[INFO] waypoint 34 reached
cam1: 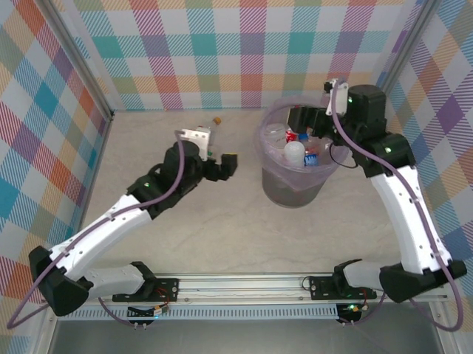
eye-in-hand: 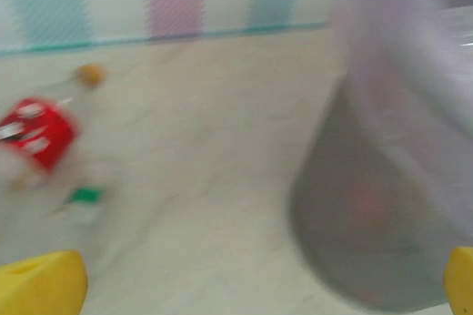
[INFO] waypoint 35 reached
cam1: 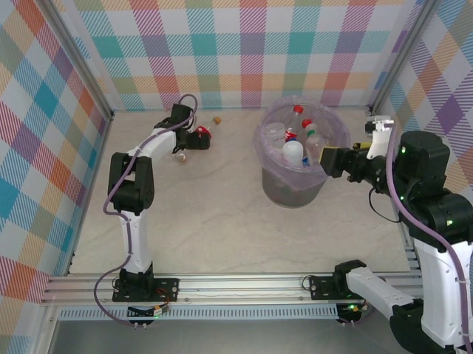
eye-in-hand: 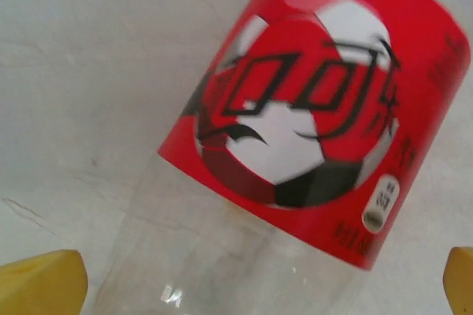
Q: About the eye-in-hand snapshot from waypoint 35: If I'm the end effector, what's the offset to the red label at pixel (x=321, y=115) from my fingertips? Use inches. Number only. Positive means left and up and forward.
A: -0.5, 1.7, 0.1
